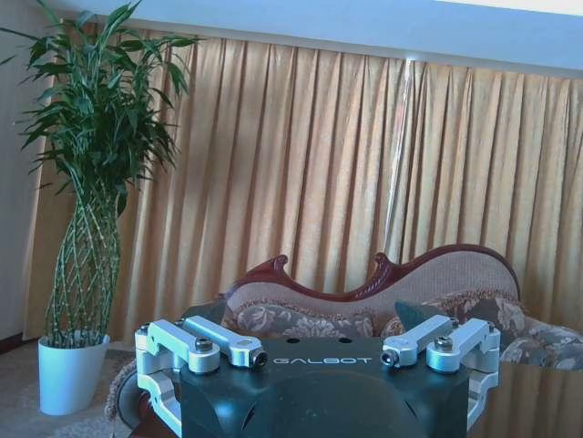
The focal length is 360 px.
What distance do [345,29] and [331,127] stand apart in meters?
0.637

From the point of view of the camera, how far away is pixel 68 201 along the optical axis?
2569mm

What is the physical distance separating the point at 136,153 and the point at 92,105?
298 mm

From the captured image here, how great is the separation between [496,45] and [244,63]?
1628mm

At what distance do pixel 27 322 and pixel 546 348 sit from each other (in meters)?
3.123

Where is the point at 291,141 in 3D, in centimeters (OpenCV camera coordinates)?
(-1.6, -58.8, 257.3)

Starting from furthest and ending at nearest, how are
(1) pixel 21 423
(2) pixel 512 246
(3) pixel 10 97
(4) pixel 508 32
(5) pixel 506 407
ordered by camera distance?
(2) pixel 512 246
(3) pixel 10 97
(4) pixel 508 32
(1) pixel 21 423
(5) pixel 506 407

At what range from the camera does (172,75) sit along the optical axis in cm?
215.8

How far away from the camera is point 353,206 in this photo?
2563 mm

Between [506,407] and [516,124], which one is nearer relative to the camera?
[506,407]

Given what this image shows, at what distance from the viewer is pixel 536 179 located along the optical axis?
8.501ft

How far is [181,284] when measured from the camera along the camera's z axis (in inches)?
101.63

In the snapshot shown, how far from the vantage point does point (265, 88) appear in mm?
2571

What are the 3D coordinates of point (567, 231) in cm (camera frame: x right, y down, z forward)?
(199.0, 5.2, 258.7)

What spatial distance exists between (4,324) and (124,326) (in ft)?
2.473

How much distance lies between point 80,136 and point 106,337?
3.545 feet

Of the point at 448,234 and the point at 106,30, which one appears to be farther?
the point at 448,234

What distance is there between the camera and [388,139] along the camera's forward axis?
100.69 inches

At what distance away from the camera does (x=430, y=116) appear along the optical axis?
8.511 ft

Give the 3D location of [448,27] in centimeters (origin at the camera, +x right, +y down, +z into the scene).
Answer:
(87.0, -109.8, 199.2)

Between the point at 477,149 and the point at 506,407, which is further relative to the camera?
the point at 477,149

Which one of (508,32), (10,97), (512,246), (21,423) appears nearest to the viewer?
(21,423)

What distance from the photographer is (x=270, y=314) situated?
1.739 metres
